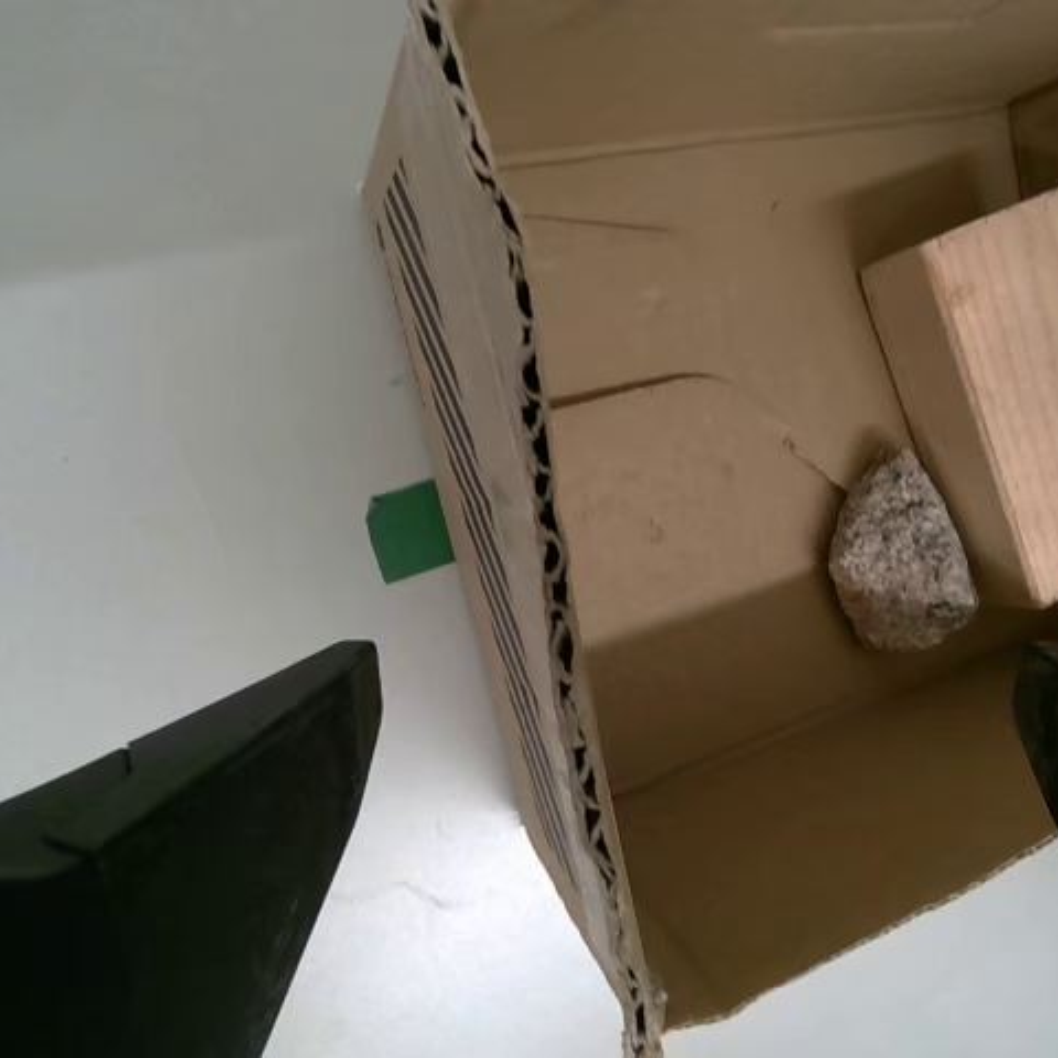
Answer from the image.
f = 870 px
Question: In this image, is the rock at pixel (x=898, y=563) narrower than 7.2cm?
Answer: Yes

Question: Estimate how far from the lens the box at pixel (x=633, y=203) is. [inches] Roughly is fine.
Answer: Roughly 10in

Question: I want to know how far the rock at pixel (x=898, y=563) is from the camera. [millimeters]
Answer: Roughly 283mm

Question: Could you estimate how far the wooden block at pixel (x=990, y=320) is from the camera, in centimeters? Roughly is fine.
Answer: Roughly 27cm

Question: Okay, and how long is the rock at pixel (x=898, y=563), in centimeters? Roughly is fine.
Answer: Roughly 6cm

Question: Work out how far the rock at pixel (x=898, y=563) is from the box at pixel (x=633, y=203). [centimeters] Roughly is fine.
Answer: Roughly 14cm

